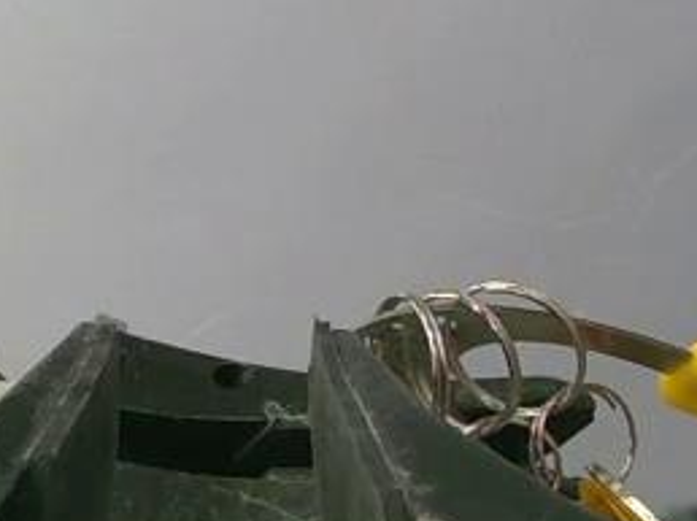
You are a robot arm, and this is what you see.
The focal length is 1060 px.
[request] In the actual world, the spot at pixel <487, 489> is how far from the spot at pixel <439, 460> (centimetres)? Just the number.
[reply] 0.8
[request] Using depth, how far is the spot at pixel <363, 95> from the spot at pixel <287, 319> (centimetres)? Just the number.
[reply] 18.0
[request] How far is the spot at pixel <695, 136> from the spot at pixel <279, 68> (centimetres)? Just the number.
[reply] 32.1
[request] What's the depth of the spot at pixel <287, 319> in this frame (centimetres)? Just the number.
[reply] 82.1
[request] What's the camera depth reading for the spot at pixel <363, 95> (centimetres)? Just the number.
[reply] 80.1
